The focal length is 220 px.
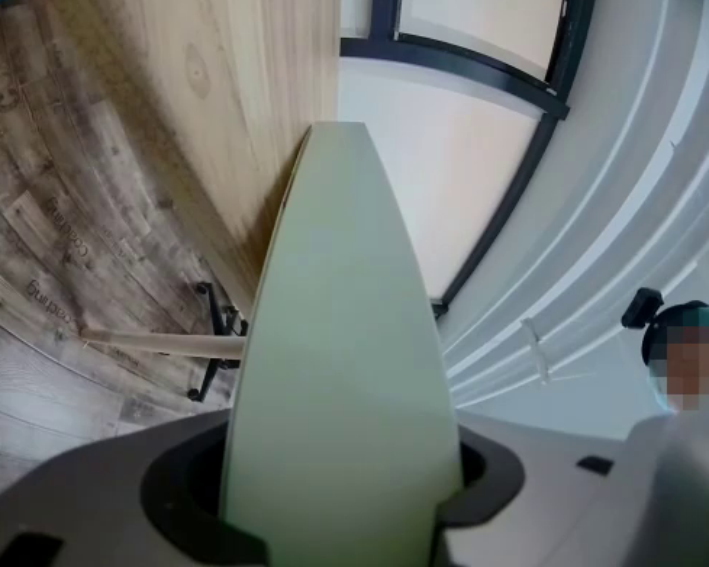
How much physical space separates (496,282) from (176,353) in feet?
5.00

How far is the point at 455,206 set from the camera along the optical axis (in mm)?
1165

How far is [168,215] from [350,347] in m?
1.00

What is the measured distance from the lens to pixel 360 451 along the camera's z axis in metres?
0.07

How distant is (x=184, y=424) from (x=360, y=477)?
7.8 centimetres

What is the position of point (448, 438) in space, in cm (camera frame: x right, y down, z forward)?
(3.7, 5.9, 7.0)

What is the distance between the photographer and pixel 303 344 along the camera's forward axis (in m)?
0.09

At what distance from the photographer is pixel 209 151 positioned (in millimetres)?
53

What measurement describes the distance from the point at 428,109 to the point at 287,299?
3.571ft

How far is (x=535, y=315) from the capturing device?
3.609ft

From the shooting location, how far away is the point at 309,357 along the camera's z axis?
8.5cm

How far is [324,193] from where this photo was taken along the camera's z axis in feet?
0.46

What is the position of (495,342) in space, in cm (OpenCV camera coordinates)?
(104.2, 42.2, 145.7)

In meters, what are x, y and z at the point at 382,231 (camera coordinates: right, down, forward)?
(0.016, -0.030, 0.126)

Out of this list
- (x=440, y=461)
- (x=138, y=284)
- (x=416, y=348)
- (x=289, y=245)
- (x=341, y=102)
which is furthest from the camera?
(x=341, y=102)

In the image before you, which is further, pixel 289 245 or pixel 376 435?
pixel 289 245

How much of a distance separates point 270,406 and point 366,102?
1.08 metres

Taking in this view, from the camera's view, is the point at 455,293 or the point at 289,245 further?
the point at 455,293

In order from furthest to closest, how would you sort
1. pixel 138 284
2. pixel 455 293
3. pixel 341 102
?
pixel 455 293 → pixel 341 102 → pixel 138 284

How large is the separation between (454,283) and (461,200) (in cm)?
71.0

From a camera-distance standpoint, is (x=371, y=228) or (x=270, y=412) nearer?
(x=270, y=412)

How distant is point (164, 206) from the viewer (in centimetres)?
65.9

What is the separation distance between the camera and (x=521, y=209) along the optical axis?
1.05 m
